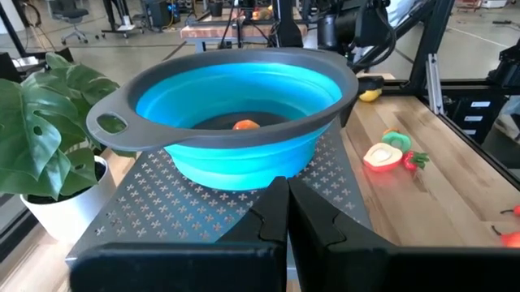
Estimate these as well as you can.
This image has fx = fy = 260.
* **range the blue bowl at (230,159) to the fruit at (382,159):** 370mm
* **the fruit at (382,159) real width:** 53mm
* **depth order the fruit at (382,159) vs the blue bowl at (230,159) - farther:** The fruit
